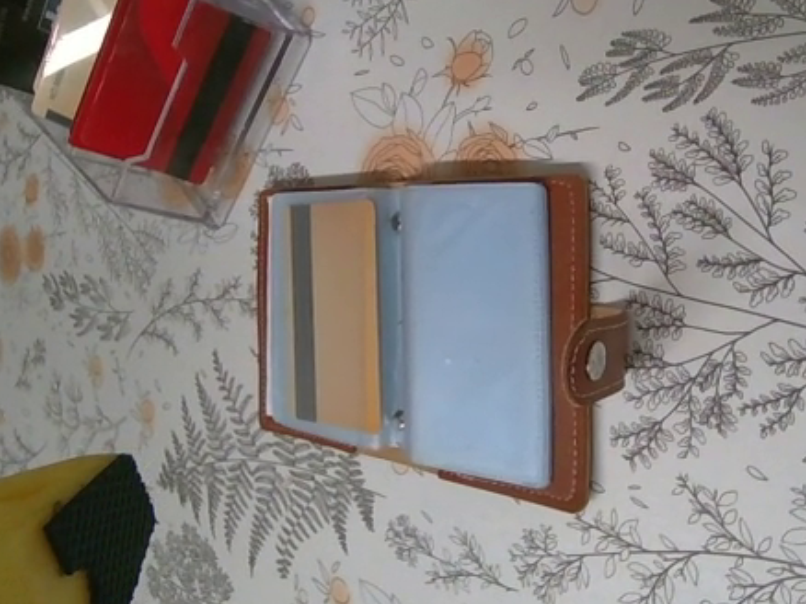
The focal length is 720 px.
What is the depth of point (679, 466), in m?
0.206
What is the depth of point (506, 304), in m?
0.229
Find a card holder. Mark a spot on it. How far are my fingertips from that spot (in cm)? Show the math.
Where the fingertips would meet: at (500, 483), depth ≈ 9.3 cm
Card holder: at (499, 358), depth ≈ 23.1 cm
Forward = object depth - fingertip depth = 23.1 - 9.3 = 13.8 cm
Right of the fingertips ≈ 0.1 cm
Down from the fingertips ≈ 1.2 cm
Straight-line distance = √(forward² + right² + down²) = √(13.8² + 0.1² + 1.2²) = 13.9 cm
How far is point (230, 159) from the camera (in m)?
0.326
